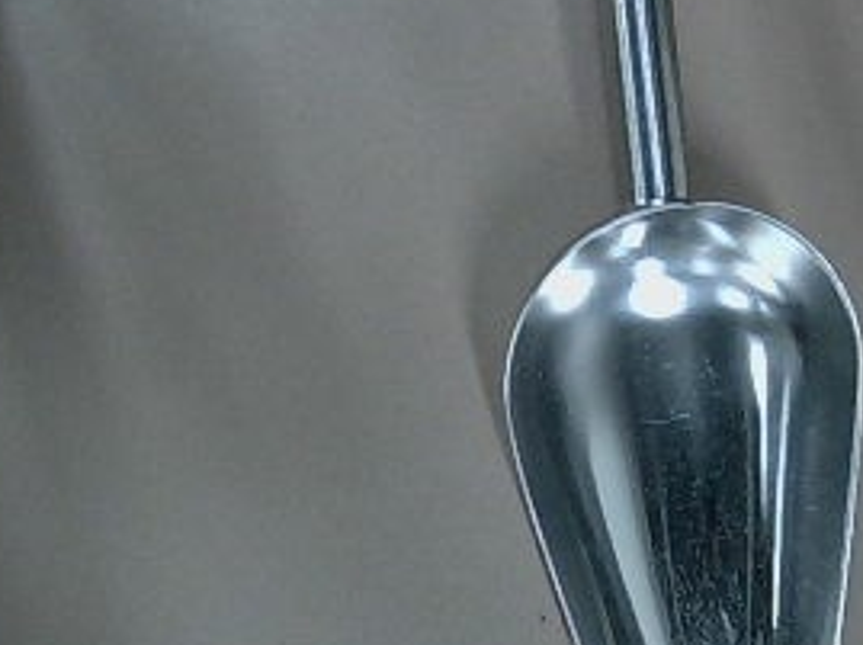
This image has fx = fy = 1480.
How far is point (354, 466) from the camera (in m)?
0.42
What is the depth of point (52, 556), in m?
0.41
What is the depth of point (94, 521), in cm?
41.1
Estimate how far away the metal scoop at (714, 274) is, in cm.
38.9
